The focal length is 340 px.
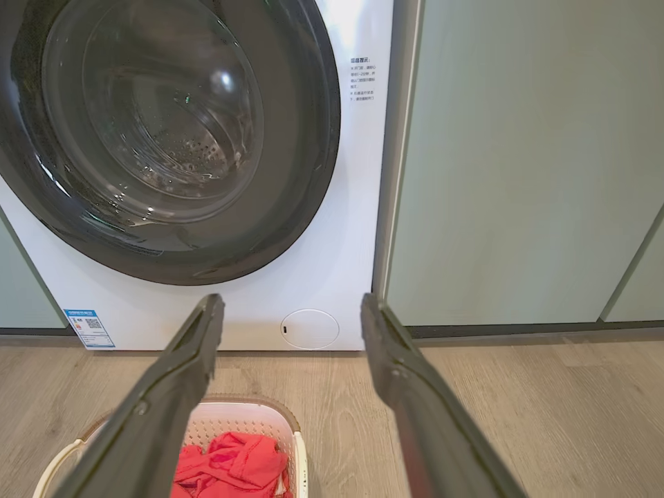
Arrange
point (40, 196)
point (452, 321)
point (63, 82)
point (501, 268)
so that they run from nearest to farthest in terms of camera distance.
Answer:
point (63, 82)
point (40, 196)
point (501, 268)
point (452, 321)

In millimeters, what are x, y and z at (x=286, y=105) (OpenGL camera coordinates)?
(-57, 176, -412)

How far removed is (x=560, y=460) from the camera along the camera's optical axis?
55.8 cm

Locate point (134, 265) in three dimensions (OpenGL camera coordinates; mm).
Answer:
(-320, -27, -515)

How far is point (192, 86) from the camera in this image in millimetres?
426

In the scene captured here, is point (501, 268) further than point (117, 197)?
Yes

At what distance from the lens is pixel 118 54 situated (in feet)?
1.30

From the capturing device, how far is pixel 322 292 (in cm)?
60.9

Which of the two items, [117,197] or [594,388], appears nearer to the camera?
[117,197]

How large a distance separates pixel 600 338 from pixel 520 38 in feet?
2.12

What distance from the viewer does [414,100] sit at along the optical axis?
1.529 ft

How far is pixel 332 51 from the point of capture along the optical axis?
0.39 metres

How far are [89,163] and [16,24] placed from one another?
7.40 inches

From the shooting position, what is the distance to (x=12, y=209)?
1.580 feet

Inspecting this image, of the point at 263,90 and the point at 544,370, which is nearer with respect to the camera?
the point at 263,90

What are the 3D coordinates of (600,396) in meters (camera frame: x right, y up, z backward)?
(0.478, -0.264, -0.655)

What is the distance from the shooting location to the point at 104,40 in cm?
38.6

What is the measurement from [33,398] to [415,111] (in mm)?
874

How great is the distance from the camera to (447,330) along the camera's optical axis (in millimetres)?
710

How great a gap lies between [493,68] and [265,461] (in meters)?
0.59

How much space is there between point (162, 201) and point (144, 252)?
87 millimetres

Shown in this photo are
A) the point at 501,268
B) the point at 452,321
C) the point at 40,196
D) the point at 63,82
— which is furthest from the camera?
the point at 452,321

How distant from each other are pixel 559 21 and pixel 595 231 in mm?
340
